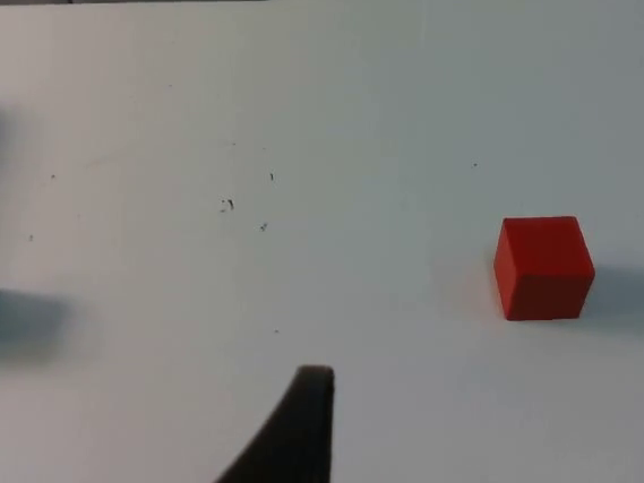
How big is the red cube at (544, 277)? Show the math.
Real size ≈ 6.8 cm
Endpoints: (543, 218), (545, 319)
Apparent size = sqrt((545 - 543)^2 + (319 - 218)^2) = 101 px
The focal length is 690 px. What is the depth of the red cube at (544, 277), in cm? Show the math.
Depth = focal length * real size / apparent size = 690 * 6.8 / 101 = 46.5 cm
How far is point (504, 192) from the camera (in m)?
0.544
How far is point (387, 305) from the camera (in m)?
0.473
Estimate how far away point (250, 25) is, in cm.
70.8
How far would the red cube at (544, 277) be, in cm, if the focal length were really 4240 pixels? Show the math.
Depth = focal length * real size / apparent size = 4240 * 6.8 / 101 = 285.5 cm
